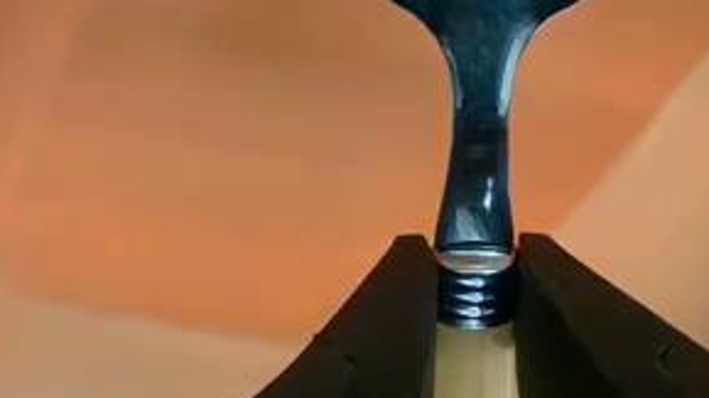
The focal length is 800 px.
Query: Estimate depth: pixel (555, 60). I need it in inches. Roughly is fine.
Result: 6 in
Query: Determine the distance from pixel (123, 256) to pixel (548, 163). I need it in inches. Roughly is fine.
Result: 3 in
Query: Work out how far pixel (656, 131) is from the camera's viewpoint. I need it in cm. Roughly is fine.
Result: 16 cm
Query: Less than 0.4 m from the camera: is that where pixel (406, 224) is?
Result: Yes
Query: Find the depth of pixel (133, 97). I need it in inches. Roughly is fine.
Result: 5 in
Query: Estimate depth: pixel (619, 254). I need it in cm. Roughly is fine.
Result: 18 cm
